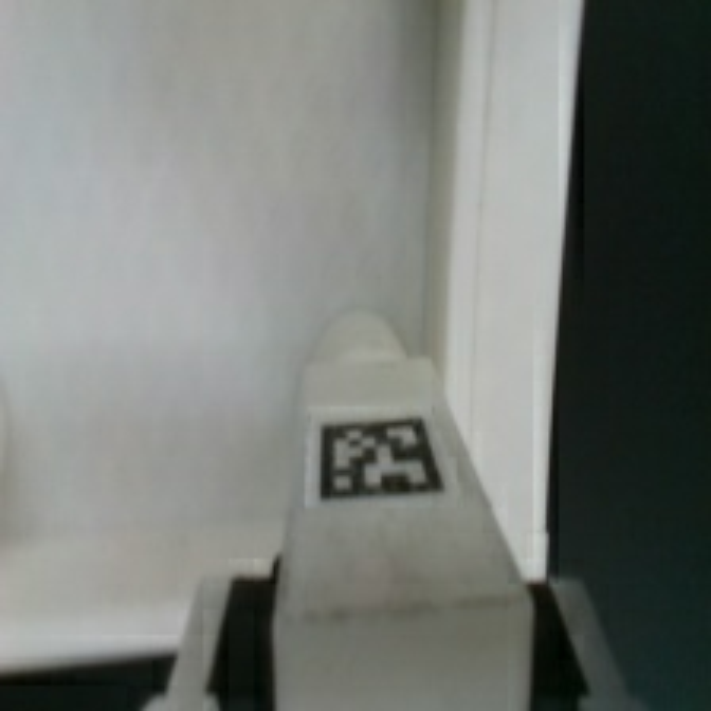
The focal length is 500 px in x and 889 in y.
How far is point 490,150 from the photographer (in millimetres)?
119

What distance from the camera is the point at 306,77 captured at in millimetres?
137

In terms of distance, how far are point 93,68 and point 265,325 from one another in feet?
0.191

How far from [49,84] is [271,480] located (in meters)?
0.084

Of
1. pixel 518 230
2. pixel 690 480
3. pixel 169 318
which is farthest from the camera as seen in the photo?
pixel 690 480

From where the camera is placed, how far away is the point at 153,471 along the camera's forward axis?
14.7cm

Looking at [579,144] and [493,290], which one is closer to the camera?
[493,290]

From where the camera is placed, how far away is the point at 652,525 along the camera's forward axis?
164mm

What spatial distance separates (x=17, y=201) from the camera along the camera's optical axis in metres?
0.134

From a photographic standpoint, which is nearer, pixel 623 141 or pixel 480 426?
pixel 480 426

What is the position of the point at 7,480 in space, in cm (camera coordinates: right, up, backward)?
(-10.0, -2.1, -14.3)

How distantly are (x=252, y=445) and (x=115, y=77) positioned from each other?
0.067 metres

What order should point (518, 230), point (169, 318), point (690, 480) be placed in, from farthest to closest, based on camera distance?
point (690, 480) → point (169, 318) → point (518, 230)

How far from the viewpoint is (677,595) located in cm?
16.8

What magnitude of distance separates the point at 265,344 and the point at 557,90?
0.086m

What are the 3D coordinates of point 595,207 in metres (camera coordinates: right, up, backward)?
(0.070, 0.024, -0.150)

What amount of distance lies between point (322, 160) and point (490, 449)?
0.064 meters

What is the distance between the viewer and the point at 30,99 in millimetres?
132

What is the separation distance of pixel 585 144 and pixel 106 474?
0.490 feet

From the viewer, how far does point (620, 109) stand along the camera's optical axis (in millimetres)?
147

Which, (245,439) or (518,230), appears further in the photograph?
(245,439)

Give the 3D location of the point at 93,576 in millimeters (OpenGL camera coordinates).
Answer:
(-79, -38, -149)

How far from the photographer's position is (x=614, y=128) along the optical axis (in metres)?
0.147
